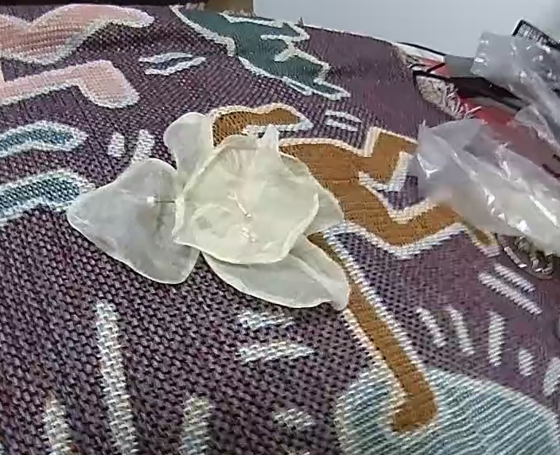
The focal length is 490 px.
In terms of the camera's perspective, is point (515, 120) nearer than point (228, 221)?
No

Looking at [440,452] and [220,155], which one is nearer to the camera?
[440,452]

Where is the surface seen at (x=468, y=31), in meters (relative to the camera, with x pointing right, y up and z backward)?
(0.336, 0.369, -0.788)

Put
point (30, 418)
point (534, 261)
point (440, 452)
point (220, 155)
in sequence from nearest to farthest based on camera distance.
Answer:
point (30, 418) < point (440, 452) < point (220, 155) < point (534, 261)

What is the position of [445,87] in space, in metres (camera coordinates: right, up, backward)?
(0.149, 0.133, -0.417)

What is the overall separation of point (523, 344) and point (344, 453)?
0.398 ft

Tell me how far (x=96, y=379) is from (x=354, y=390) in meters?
0.084

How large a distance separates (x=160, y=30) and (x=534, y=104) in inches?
9.44

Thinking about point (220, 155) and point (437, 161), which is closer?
point (220, 155)

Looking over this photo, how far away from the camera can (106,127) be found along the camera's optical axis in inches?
8.76

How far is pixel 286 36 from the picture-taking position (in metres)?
0.355

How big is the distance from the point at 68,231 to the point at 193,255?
0.047 meters

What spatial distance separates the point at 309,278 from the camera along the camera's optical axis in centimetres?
17.0

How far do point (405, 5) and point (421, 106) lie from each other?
0.632m

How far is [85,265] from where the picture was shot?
15.9 centimetres

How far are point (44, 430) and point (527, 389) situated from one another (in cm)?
19.2

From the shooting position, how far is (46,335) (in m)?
0.135

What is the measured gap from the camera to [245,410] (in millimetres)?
138

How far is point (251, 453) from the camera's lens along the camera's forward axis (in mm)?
129

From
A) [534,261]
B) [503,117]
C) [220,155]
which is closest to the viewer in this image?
[220,155]

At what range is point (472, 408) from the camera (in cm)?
17.0

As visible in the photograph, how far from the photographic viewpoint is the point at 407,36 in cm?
89.5

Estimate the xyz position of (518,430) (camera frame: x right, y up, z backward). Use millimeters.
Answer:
(100, -75, -171)
